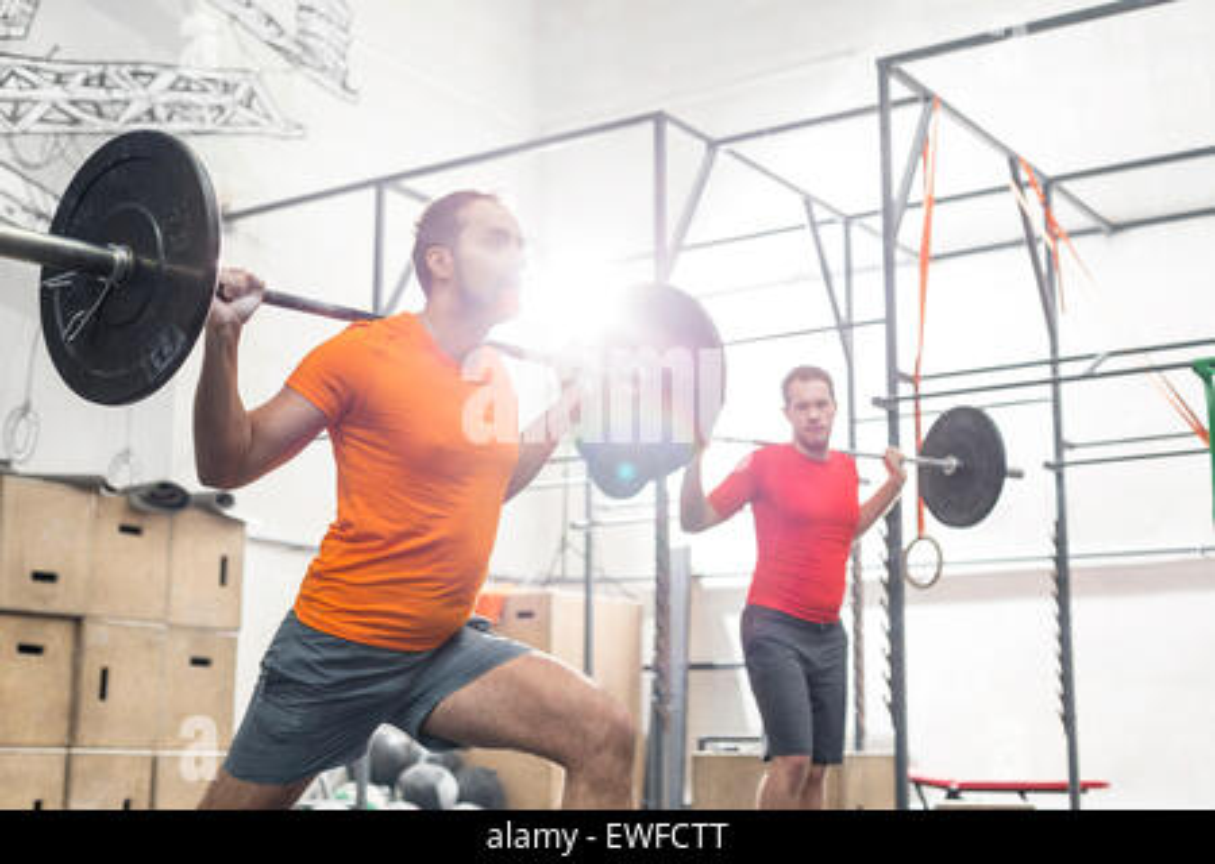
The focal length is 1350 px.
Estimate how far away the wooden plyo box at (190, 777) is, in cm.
478.9
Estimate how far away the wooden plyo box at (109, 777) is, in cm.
448.8
